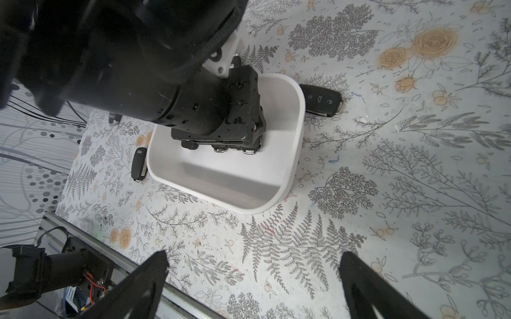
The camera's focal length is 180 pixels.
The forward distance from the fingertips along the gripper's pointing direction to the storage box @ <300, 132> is 12.1 centimetres.
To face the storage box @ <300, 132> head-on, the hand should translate 4.9 centimetres right and 2.6 centimetres up.
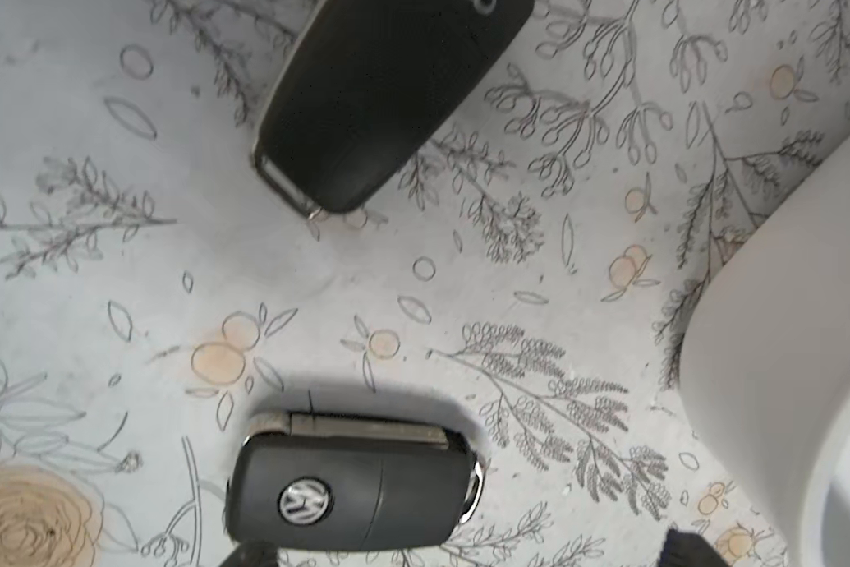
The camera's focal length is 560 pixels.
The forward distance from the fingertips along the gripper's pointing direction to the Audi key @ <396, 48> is 5.6 centimetres.
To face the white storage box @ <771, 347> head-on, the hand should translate 7.5 centimetres right and 0.6 centimetres up.
